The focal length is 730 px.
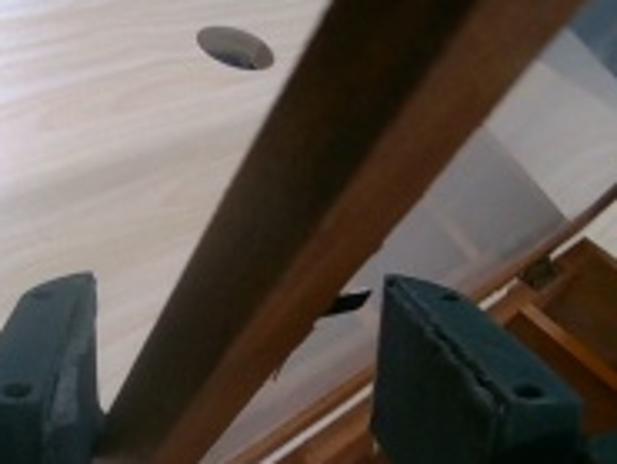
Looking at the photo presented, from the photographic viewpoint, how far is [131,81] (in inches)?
15.00

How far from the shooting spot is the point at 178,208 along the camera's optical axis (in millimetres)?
320

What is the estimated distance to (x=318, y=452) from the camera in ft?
0.625

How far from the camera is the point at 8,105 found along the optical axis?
329mm

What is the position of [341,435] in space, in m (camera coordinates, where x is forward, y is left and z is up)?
(0.198, -0.008, -0.055)

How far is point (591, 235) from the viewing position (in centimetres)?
43.2

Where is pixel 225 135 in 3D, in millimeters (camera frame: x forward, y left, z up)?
(376, 44, 49)

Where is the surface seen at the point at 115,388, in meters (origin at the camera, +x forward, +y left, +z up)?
(0.237, 0.066, -0.053)

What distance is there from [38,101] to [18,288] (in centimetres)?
12.3

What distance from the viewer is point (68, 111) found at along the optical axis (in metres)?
0.342

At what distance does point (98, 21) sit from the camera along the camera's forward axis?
413 mm

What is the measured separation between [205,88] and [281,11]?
136 millimetres

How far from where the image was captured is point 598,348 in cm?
32.2

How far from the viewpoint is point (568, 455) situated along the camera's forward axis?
69mm

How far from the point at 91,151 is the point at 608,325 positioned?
0.231m
